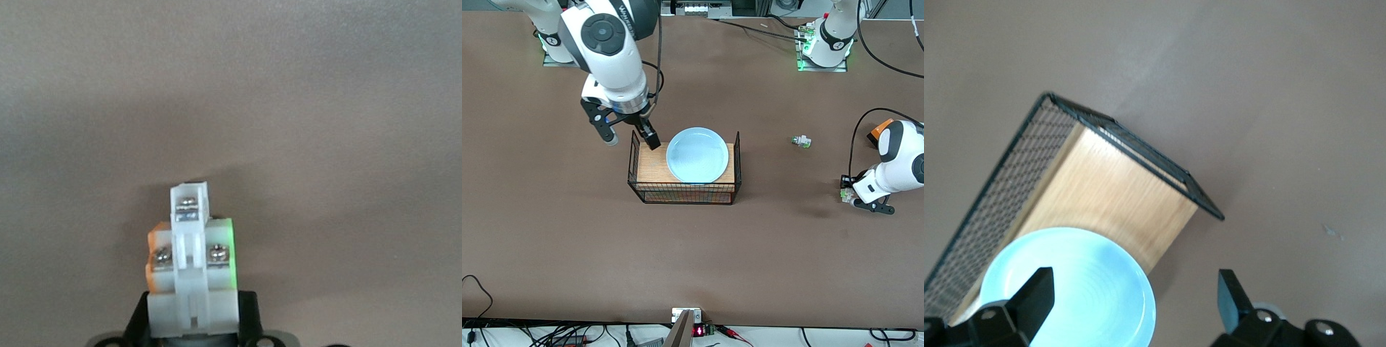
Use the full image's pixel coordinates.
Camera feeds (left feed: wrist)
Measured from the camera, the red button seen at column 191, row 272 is 14.0 centimeters away.
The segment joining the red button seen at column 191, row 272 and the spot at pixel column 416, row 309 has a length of 11.6 centimeters.
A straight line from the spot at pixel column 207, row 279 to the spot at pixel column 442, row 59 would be 12.5 centimeters long.
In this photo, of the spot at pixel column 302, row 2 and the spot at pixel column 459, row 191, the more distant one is the spot at pixel column 459, row 191.
